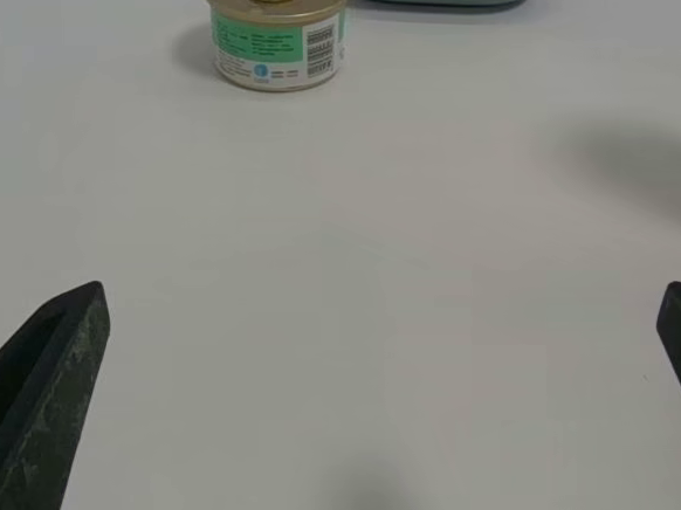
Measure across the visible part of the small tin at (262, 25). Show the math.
Real size ≈ 5.8 cm
Endpoints: (212, 25), (343, 25)
Size in the image = 343 - 212 = 131 px
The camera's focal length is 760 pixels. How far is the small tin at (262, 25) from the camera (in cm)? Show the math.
Distance = focal length · real size / size in the image = 760 · 5.8 / 131 = 33.6 cm
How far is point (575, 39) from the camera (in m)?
0.392
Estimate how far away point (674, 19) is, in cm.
41.0
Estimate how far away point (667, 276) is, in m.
0.262
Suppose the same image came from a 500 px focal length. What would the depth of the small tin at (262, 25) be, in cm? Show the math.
Distance = focal length · real size / size in the image = 500 · 5.8 / 131 = 22.1 cm
